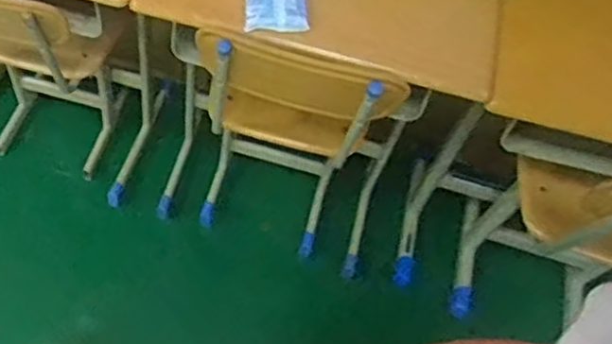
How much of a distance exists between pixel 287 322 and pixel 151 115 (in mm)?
694

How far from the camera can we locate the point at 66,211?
1.770m

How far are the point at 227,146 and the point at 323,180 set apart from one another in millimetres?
269

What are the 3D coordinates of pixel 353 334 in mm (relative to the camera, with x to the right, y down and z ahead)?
(114, 441, 1978)

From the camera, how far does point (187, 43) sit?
1.227 meters

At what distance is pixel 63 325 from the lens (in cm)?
172.9

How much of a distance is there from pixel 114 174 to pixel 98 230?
0.576 ft

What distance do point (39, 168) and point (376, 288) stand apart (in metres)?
0.983

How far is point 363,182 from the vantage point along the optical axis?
1.830m

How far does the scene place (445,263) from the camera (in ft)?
6.249

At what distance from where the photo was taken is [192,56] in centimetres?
124.8

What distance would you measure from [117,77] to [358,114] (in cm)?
80.2

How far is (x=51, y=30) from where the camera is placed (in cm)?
117.0

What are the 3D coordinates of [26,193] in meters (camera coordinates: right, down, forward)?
(-0.774, 0.064, 1.784)

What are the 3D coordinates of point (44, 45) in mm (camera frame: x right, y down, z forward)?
(-499, -241, 1216)

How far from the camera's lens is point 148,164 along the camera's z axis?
74.36 inches

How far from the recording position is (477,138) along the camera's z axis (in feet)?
5.815
